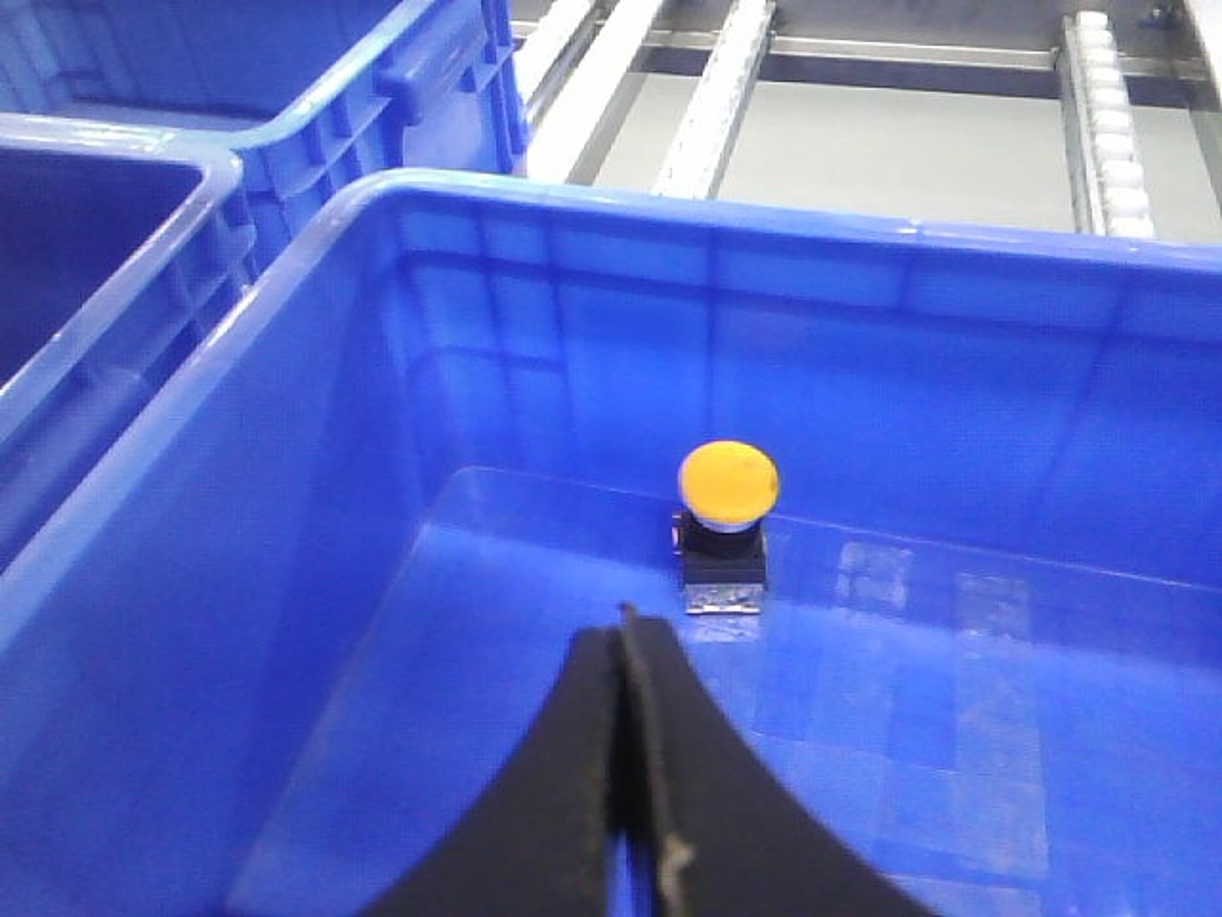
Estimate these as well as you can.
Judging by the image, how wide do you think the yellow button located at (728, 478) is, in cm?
~3.5 centimeters
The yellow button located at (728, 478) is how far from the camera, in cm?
~34.4 centimeters
